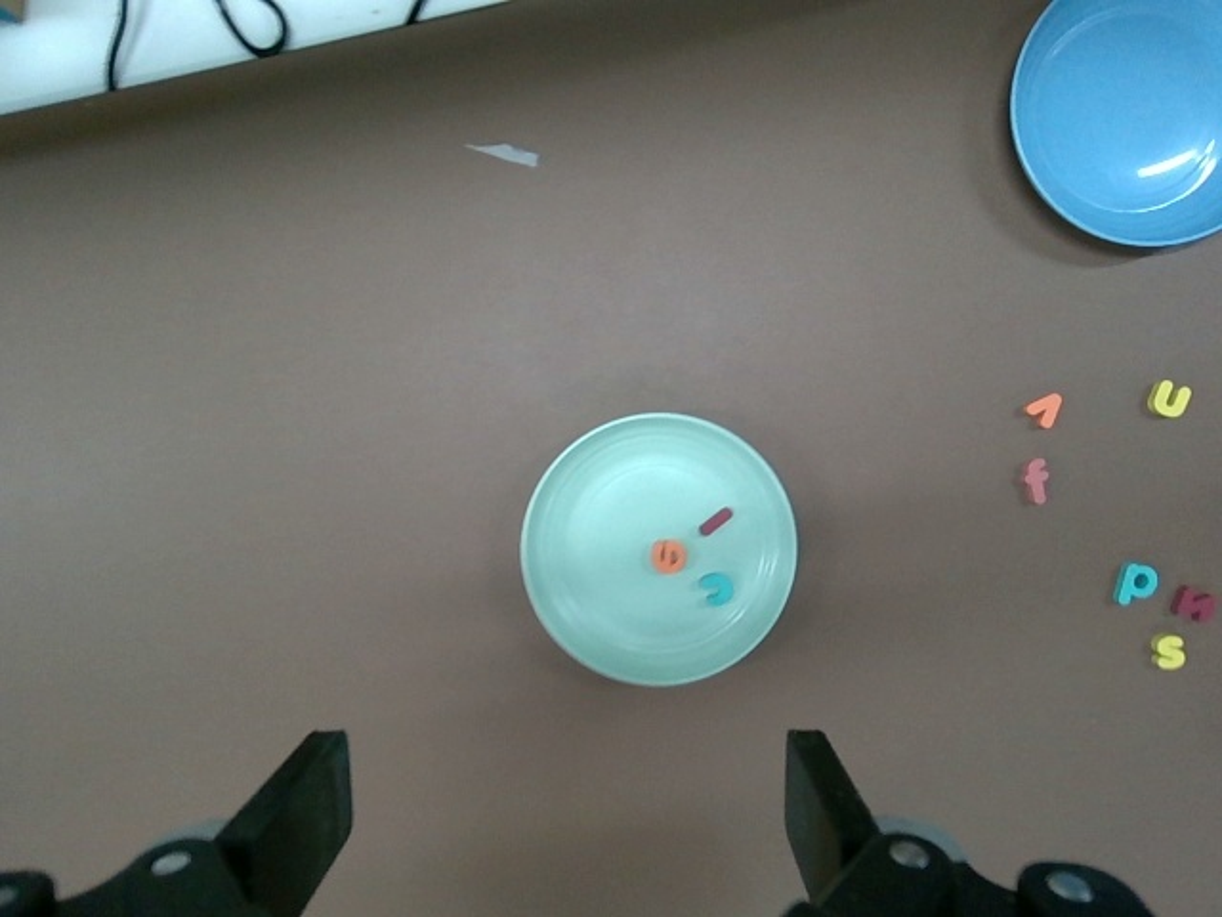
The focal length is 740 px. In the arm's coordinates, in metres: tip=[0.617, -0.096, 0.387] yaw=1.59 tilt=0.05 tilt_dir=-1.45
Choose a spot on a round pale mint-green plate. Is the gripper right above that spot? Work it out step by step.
Round pale mint-green plate: at (642, 478)
Spot straight below the gripper: (628, 502)
Offset right in the picture ≈ 0.010 m
Offset up in the picture ≈ 0.017 m
Picture right, in the arm's axes = (cos(yaw), sin(yaw)) = (cos(1.59), sin(1.59)) = (-0.019, 1.000)
Picture up, in the arm's axes = (-sin(yaw), cos(yaw)) = (-1.000, -0.019)
Move = offset right × picture right + offset up × picture up = 0.010 × (-0.019, 1.000) + 0.017 × (-1.000, -0.019) = (-0.017, 0.010) m
Target = tip + move = (0.617, -0.096) + (-0.017, 0.010) = (0.600, -0.086) m
Distance to move = √((-0.017)² + 0.010²) = 0.01972 m
Lined up (within 0.02 m)? 0.01972 < 0.02, so yes
